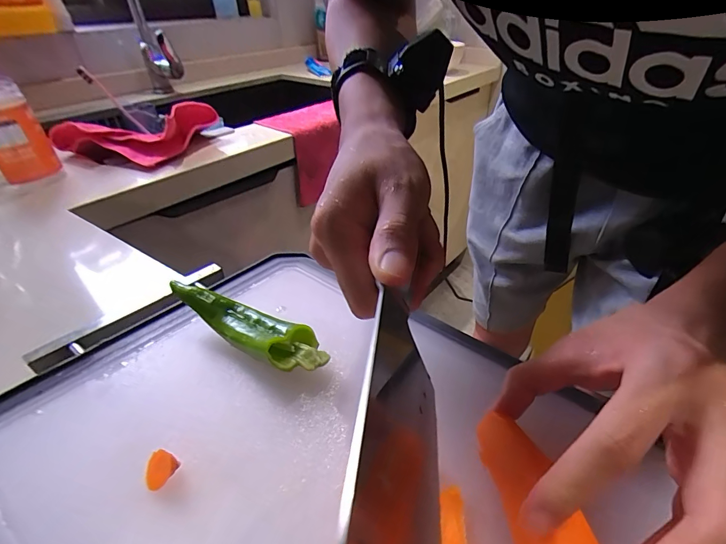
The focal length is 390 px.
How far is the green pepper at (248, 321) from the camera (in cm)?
26.4
